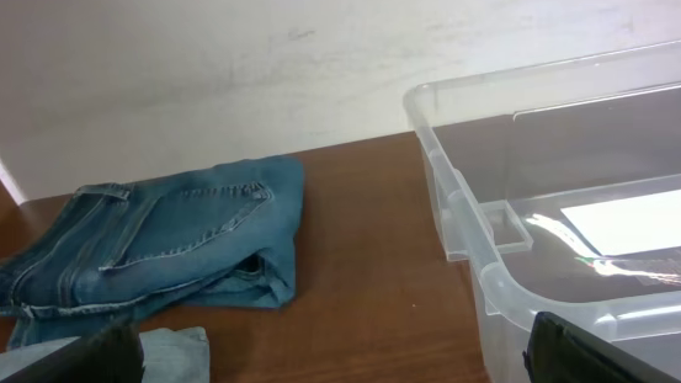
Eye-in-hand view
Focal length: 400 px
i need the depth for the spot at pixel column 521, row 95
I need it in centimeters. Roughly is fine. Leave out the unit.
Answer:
36
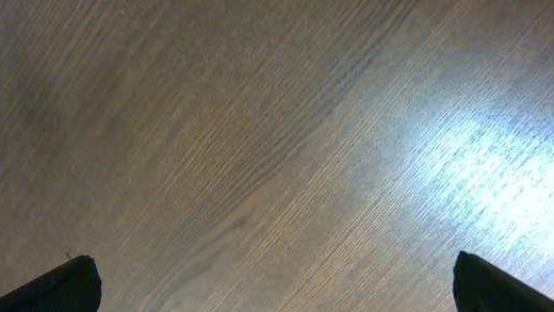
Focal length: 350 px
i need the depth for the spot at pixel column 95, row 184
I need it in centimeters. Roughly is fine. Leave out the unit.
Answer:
27
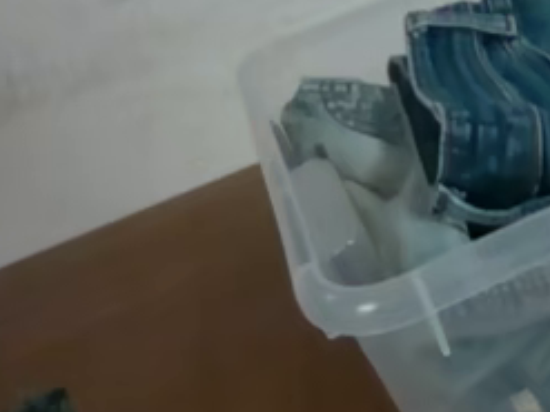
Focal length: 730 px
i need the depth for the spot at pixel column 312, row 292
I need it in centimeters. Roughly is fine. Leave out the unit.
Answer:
20
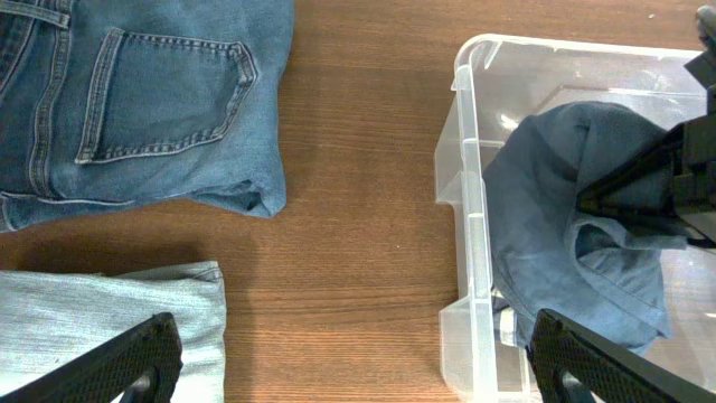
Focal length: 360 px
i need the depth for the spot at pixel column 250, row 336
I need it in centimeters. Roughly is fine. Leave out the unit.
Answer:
32
